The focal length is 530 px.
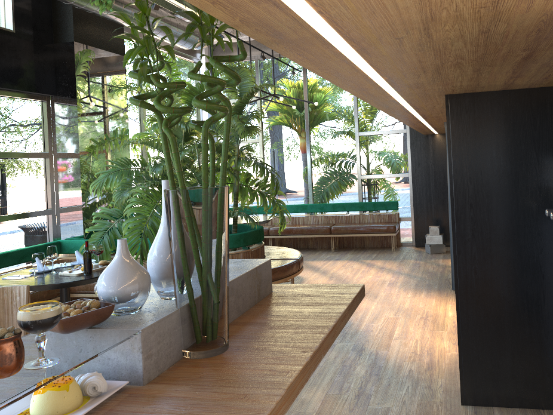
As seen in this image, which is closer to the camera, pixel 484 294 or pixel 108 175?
pixel 484 294

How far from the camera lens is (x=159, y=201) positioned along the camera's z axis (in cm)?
657

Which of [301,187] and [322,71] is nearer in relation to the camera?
[322,71]

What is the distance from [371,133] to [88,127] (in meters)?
4.99

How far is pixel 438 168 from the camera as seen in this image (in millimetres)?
9198

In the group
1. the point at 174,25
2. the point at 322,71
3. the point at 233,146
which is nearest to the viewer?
the point at 322,71

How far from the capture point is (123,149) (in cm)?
762

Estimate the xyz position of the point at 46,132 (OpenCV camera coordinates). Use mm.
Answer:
(-2826, -942, 6849)

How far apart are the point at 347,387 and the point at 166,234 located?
2.57 m

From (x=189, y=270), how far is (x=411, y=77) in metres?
1.51

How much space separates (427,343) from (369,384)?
3.18ft

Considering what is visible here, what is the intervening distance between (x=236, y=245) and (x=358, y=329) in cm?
186

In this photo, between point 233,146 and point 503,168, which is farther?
point 233,146

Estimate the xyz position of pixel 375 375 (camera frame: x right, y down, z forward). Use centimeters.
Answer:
(75, 126, 406)

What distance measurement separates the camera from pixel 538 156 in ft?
10.3

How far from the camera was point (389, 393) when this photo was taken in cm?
375

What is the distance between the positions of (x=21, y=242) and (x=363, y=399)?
15.2ft

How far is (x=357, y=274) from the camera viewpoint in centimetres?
758

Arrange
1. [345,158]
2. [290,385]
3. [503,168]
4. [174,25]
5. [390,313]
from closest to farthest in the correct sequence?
[290,385]
[503,168]
[390,313]
[174,25]
[345,158]

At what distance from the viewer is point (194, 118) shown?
34.3 feet

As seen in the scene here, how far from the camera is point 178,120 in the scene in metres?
1.88

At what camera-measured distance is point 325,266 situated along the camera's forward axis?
8.39 meters

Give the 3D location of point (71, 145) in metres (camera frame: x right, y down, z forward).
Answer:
(-2.52, -0.78, 6.83)
